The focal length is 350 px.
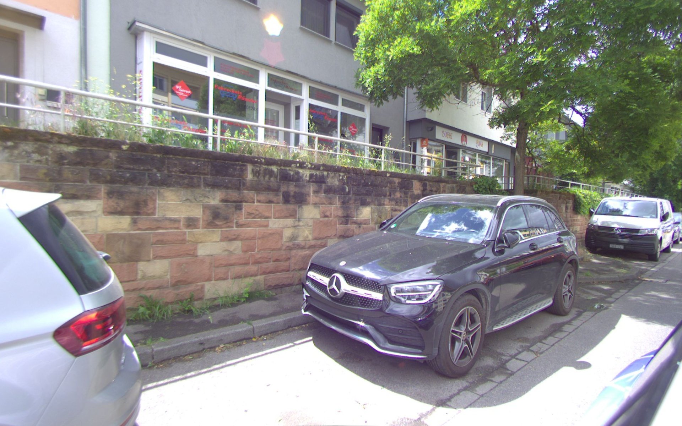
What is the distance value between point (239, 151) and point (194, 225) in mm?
1211

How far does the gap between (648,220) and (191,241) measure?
12.9 meters

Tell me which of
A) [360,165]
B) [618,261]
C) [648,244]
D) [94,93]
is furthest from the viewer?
[648,244]

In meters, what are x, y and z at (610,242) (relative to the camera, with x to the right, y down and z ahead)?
(8.33, 0.98, 10.70)

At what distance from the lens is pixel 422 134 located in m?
13.4

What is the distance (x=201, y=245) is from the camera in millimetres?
4213

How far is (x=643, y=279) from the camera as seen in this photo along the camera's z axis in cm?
750

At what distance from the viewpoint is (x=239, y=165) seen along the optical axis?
454 cm

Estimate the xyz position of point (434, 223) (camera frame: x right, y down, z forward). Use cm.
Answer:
(154, 22, 553)

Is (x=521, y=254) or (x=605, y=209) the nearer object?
(x=521, y=254)

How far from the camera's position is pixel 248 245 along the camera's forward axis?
4.65 metres

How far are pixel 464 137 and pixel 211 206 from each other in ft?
45.3

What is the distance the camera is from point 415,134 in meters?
13.6

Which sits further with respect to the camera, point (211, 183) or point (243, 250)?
point (243, 250)

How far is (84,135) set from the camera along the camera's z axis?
373 centimetres

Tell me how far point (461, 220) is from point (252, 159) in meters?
3.19

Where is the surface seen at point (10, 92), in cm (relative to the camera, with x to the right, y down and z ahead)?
(-571, -197, 618)

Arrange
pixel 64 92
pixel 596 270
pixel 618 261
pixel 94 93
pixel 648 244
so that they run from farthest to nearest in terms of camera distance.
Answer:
pixel 648 244 → pixel 618 261 → pixel 596 270 → pixel 94 93 → pixel 64 92

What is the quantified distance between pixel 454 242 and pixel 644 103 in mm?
6205

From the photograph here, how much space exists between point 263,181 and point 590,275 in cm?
688

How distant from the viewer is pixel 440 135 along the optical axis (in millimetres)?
14325

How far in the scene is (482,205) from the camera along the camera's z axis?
4.33m

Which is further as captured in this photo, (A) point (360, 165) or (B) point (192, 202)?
(A) point (360, 165)
